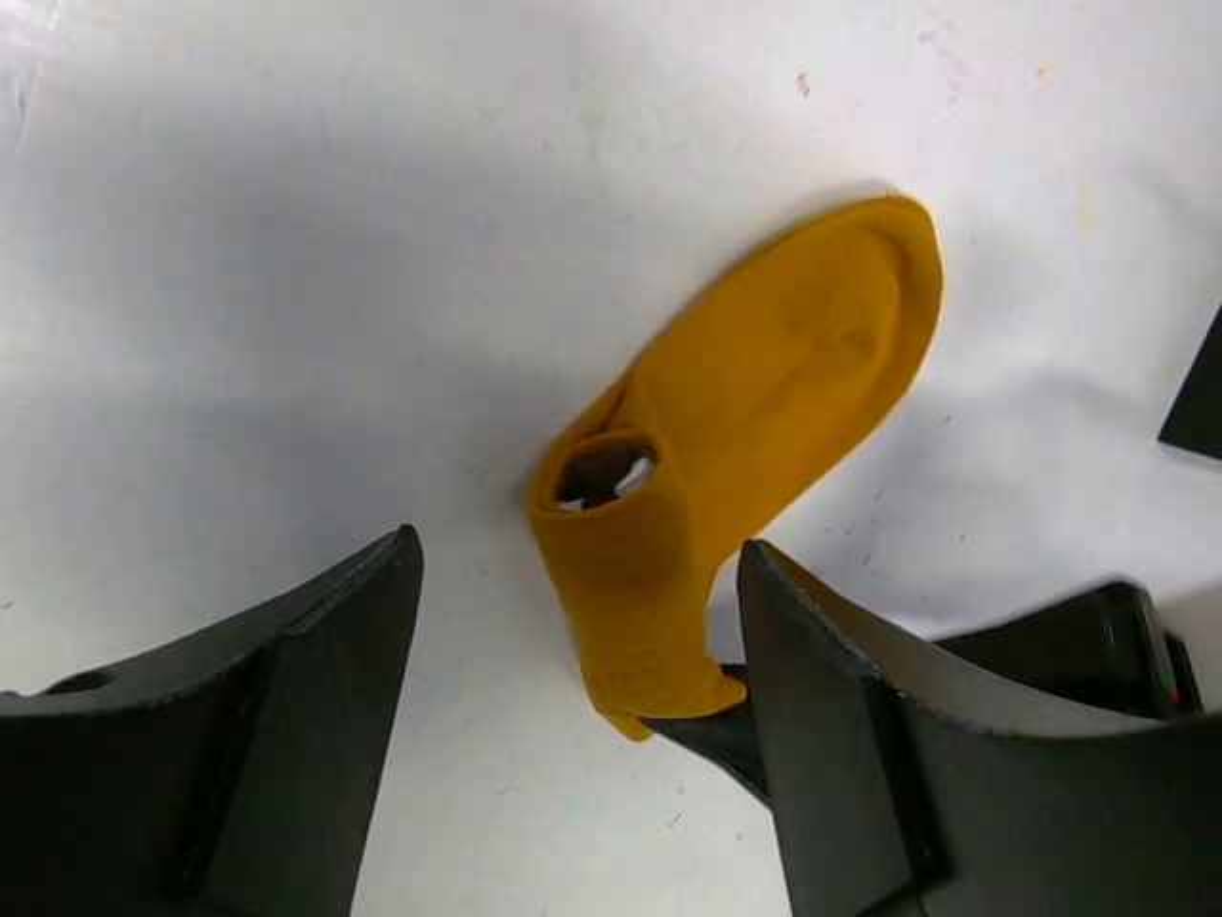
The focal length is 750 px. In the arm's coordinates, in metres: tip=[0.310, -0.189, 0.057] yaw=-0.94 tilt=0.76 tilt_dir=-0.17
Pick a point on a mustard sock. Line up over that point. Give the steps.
Mustard sock: at (774, 373)
Going straight down, the gripper lands at: (479, 475)
Gap right in the image ≈ 0.090 m
Gap up in the image ≈ 0.015 m
Image right, in the arm's axes = (cos(yaw), sin(yaw)) = (cos(-0.94), sin(-0.94)) = (0.590, -0.808)
Image up, in the arm's axes = (-sin(yaw), cos(yaw)) = (0.808, 0.590)
Move = gap right * image right + gap up * image up = 0.090 * (0.590, -0.808) + 0.015 * (0.808, 0.590) = (0.065, -0.064) m
Target = tip + move = (0.310, -0.189) + (0.065, -0.064) = (0.375, -0.253) m
Distance to move = sqrt(0.065^2 + (-0.064)^2) = 0.091 m
Lined up to begin with (within 0.02 m)? 0.091 >= 0.02, so no
